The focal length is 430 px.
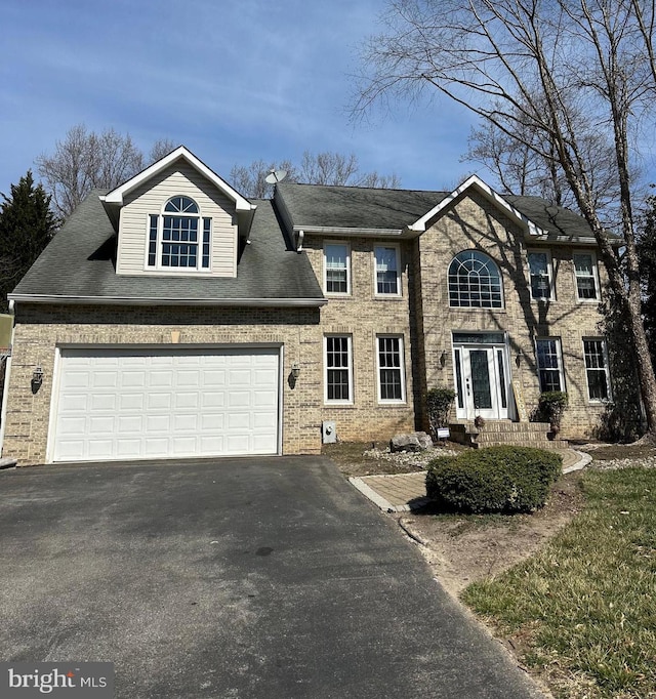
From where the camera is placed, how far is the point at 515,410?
1378cm

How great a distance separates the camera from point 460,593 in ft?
12.6

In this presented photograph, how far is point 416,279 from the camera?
14.5 metres

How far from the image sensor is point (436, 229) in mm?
14461

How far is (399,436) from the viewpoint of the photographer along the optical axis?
12.1 m

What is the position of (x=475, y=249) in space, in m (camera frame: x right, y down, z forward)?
(5.01, -3.40, 14.60)

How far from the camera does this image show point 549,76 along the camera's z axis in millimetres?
13453

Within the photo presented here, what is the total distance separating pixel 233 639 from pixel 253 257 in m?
11.1

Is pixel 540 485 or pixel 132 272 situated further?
pixel 132 272

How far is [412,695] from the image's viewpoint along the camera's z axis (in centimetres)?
259

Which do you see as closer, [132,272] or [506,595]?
[506,595]

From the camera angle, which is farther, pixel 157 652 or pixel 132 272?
pixel 132 272

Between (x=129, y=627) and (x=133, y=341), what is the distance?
8.13 meters

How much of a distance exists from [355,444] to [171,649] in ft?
33.3

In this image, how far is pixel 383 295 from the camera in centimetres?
1442

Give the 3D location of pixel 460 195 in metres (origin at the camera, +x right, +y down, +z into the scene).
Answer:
(4.54, -5.27, 14.66)

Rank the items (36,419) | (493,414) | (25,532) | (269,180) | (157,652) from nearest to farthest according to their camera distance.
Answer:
(157,652), (25,532), (36,419), (493,414), (269,180)

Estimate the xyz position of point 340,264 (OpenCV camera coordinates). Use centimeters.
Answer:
(43, -285, 1445)

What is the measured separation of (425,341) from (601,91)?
9.75 m

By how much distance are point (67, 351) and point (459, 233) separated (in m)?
12.3

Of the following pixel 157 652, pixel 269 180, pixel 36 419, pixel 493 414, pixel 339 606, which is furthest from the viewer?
pixel 269 180

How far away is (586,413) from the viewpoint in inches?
569

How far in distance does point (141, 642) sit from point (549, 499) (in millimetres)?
5712
